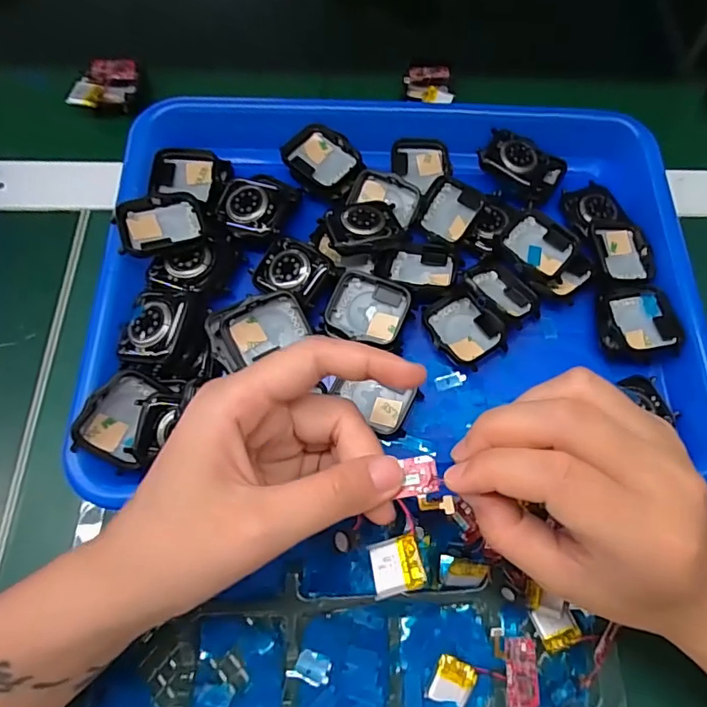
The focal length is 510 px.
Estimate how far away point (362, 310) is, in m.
0.278
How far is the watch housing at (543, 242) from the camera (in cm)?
30.5
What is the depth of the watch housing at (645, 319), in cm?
29.4
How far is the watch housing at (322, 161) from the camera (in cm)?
32.0
